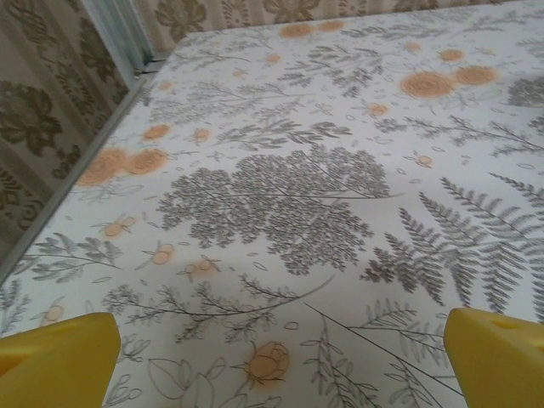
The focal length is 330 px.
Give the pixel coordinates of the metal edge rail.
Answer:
(63,192)

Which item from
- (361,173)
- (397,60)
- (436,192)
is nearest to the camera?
(436,192)

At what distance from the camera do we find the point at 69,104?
36.1 cm

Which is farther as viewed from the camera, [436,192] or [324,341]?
[436,192]

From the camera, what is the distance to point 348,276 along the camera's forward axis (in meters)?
0.177

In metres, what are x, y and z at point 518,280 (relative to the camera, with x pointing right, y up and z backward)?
(0.120, -0.038, -0.161)

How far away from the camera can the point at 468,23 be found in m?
0.335

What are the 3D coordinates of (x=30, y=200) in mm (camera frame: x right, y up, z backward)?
(-234, 4, -313)

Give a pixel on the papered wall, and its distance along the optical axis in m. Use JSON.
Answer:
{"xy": [34, 127], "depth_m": 0.320}

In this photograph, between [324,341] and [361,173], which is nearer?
[324,341]

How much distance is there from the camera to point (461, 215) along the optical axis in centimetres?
19.0

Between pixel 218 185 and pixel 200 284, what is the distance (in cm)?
7.7

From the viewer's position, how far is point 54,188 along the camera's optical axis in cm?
33.9

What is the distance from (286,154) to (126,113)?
0.593 feet

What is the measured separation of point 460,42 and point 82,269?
1.225ft

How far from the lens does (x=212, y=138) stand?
275 millimetres

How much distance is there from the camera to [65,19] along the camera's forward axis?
35.6 centimetres

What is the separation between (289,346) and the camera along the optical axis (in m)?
0.158

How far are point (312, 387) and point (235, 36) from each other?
1.278 feet
